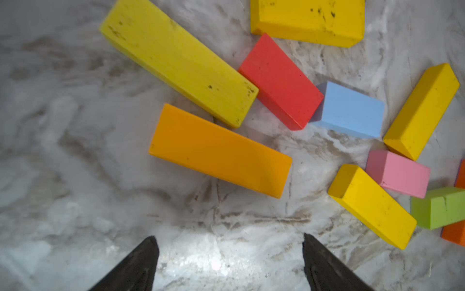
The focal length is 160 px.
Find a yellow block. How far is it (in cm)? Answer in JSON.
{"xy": [138, 28], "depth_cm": 9.1}
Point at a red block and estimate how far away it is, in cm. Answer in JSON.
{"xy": [289, 95], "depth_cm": 11.6}
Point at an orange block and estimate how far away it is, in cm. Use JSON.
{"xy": [192, 142], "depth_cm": 9.9}
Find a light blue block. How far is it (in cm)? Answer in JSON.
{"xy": [349, 112], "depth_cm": 13.0}
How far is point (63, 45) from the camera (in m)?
0.10
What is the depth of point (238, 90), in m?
0.11
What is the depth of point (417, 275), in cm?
18.2
